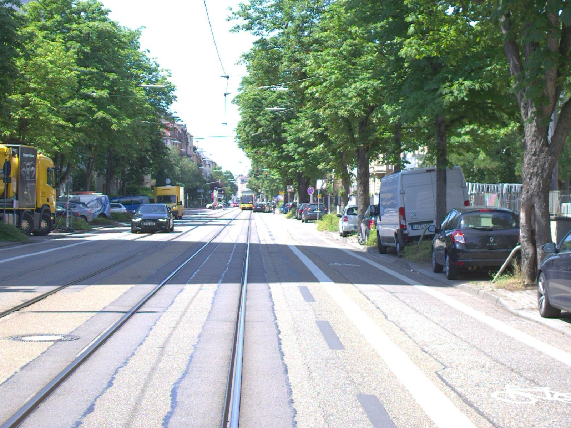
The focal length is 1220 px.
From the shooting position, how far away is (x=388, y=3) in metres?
30.3

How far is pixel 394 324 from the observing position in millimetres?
15332

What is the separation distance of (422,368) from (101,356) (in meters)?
3.17

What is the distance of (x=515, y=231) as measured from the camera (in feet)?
80.1

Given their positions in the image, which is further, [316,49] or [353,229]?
[353,229]

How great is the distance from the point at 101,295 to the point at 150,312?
266cm

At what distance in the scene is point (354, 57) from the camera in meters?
48.9

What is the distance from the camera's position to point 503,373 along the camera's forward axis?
11019 millimetres

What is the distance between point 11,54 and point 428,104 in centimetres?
1800

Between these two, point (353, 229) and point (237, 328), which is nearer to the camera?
point (237, 328)

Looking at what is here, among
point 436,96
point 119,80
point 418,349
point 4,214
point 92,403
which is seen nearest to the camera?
point 92,403

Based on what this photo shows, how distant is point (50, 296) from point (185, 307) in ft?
9.00

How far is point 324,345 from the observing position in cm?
1278

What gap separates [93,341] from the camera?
12.9 metres

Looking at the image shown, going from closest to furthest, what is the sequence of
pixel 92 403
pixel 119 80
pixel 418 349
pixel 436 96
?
pixel 92 403
pixel 418 349
pixel 436 96
pixel 119 80

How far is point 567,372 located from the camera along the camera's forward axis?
37.2 ft

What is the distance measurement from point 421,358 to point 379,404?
285cm

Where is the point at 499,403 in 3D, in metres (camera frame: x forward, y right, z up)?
(9.31, 1.62, -1.43)

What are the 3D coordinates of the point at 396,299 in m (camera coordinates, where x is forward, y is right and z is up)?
(19.36, 1.75, -1.35)

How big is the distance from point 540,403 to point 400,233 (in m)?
26.8

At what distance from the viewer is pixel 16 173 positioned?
4555cm

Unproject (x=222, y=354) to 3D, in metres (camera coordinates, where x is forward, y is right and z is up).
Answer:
(11.96, -0.61, -1.37)

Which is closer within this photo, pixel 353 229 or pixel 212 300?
pixel 212 300
